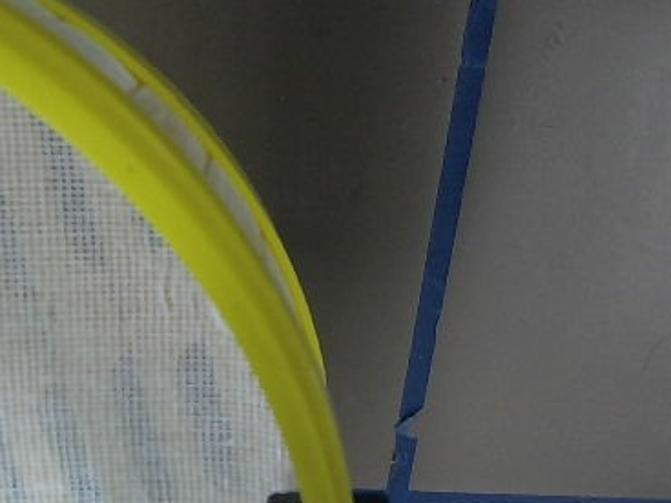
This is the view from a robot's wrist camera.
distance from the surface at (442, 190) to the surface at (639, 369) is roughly 4.8 inches
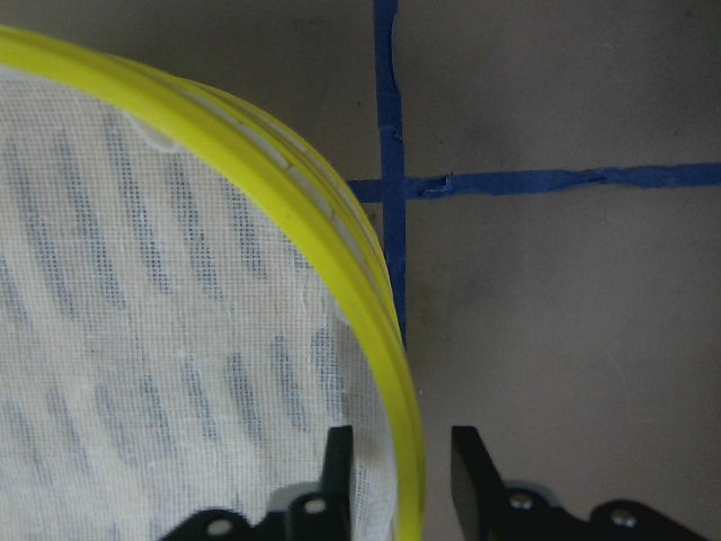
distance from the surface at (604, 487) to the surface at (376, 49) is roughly 9.6 inches
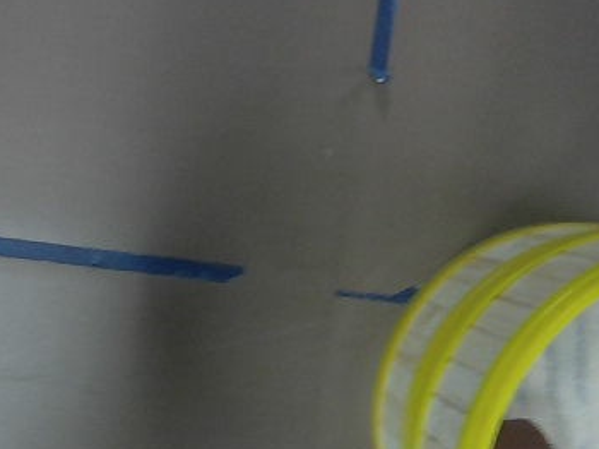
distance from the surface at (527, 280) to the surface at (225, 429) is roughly 7.0 inches
